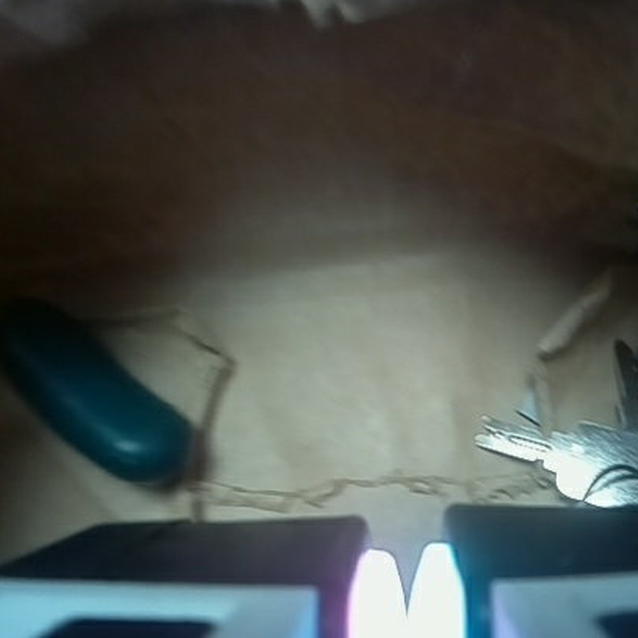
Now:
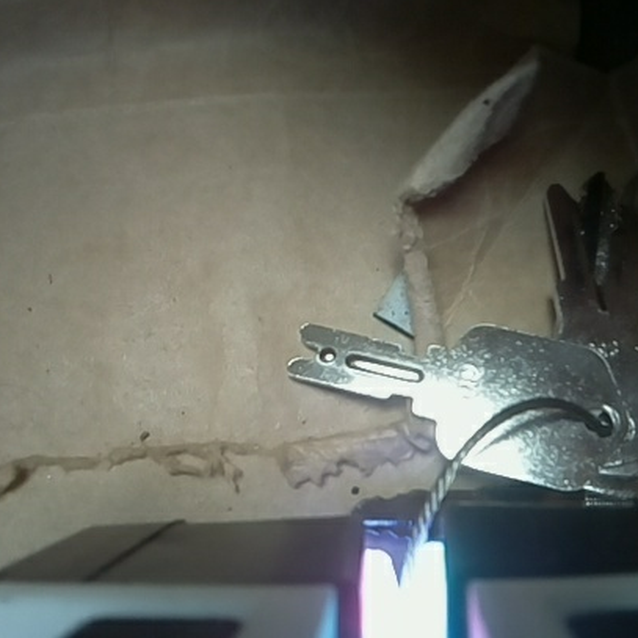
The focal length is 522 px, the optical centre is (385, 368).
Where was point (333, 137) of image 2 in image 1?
[492, 309]
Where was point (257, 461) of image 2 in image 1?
[455, 488]
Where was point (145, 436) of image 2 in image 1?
[397, 471]
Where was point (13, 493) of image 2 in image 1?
[334, 497]
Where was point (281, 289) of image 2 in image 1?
[466, 396]
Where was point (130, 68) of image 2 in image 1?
[383, 271]
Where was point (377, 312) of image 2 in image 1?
[517, 409]
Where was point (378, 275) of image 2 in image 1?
[518, 388]
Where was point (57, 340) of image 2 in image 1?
[352, 419]
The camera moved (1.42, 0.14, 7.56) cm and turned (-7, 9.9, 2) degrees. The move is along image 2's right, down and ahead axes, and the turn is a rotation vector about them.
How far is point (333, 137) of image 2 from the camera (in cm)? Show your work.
Same point in image 1: (492, 309)
Lens distortion: small
Corrected for the turn = (492, 309) rotated by (7, -9.9, -2) degrees = (398, 243)
Parallax in y = 243 − 137 = 106 px
Pixels from centre = 243 − 368 = -125 px
Depth = (focal length × move down − pixels from centre × move ahead) ÷ parallax = (522 × 0.14 − (-125) × 7.56) ÷ 106 = (73.08 − (-945)) ÷ 106 = 1018.08 ÷ 106 = 9.6 cm
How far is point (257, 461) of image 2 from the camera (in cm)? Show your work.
Same point in image 1: (455, 488)
Lens distortion: small
Corrected for the turn = (455, 488) rotated by (7, -9.9, -2) degrees = (367, 421)
Parallax in x = 367 − 257 = 110 px
Pixels from centre = 367 − 385 = -18 px
Depth = (focal length × move right − pixels from centre × move ahead) ÷ parallax = (522 × 1.42 − (-18) × 7.56) ÷ 110 = (741.24 − (-136.08)) ÷ 110 = 877.32 ÷ 110 = 8.0 cm
